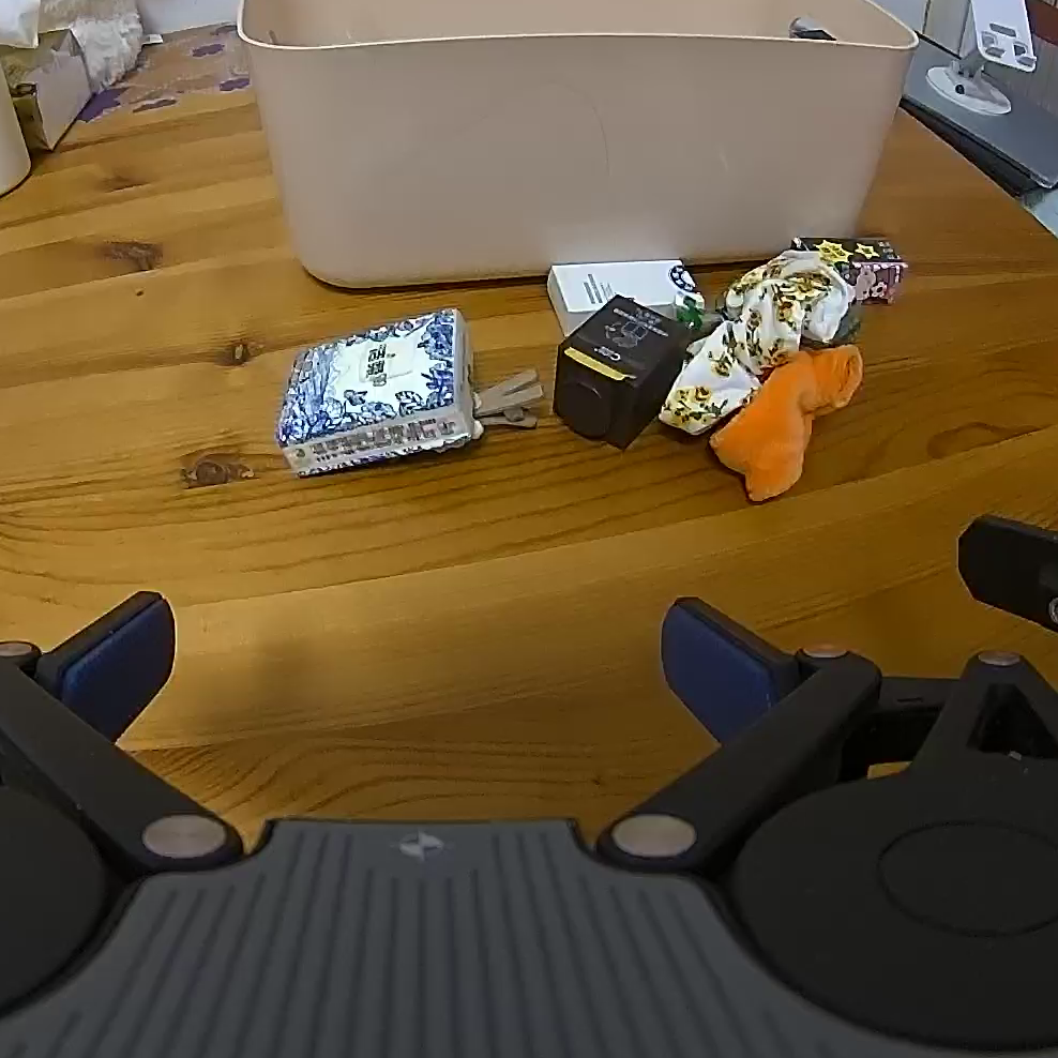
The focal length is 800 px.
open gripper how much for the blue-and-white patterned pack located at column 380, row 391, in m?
It's about 0.066 metres across.

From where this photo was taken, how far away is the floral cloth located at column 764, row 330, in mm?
Approximately 250 millimetres.

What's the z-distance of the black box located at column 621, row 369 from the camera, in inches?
It's roughly 10.2 inches from the lens.

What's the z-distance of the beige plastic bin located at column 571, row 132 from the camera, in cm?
It's 28.3 centimetres away.

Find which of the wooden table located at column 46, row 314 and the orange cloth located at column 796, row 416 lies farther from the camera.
The wooden table is the more distant one.

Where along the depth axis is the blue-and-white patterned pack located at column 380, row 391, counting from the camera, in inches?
I'd estimate 10.1 inches.

